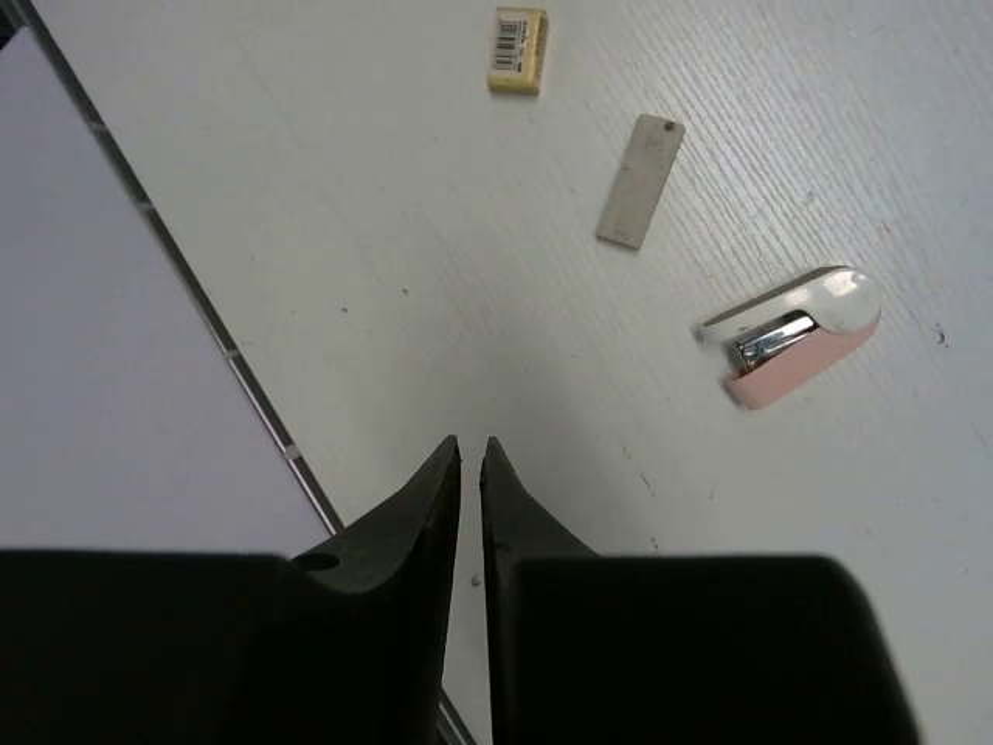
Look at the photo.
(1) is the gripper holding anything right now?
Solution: no, nothing
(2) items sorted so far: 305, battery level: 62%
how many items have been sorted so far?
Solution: 305 items have been sorted so far.
(3) How wide is the grey strip seen at column 640, row 182 where the fingers would close on it (inches)? Just the number.
Solution: 0.8
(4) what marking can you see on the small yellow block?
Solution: a barcode on a white label
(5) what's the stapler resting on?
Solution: the stapler is on a white, lightly grained surface.
(6) From the image, estimate how long the grey strip seen at column 640, row 182 really is. Give it in inches. Just the number.
Solution: 2.2
(7) what's the real distance the beige eraser seen at column 520, row 47 to the grey strip seen at column 640, row 182
Give it in inches. Just the number.
Solution: 3.1
